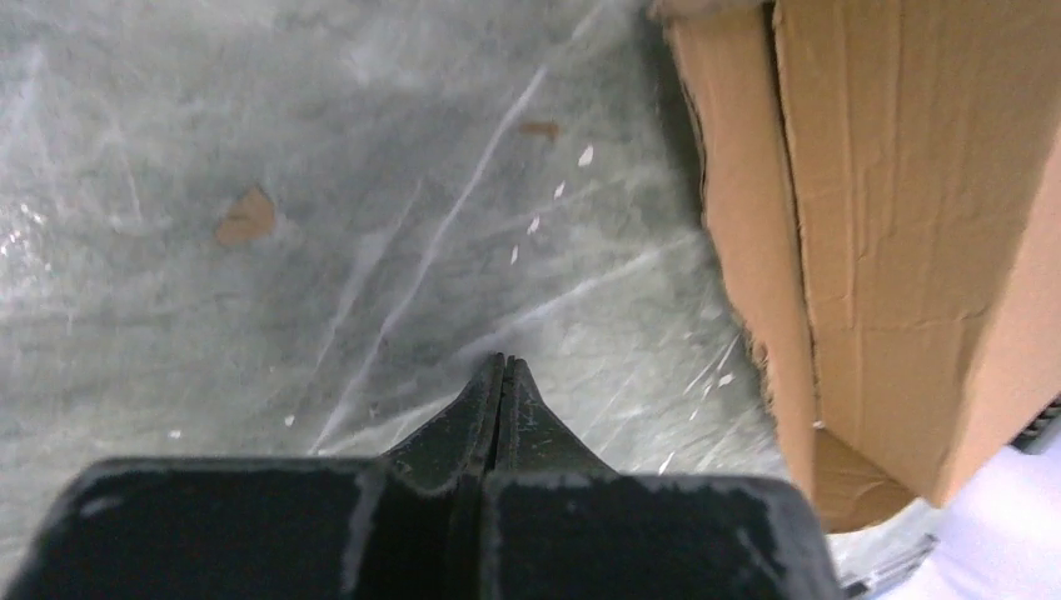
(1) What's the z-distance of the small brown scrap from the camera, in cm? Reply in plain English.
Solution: From where the picture was taken, the small brown scrap is about 10.1 centimetres away.
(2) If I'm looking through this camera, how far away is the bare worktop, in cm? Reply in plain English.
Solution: The camera is separated from the bare worktop by 10.5 centimetres.
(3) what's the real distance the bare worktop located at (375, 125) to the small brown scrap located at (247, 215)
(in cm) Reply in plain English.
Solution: Between the bare worktop and the small brown scrap, the distance is 3.0 centimetres.
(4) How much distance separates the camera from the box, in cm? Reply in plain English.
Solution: The depth at the box is 15.8 centimetres.
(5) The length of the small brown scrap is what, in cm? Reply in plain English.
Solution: The estimate for the length of the small brown scrap is 1.3 centimetres.
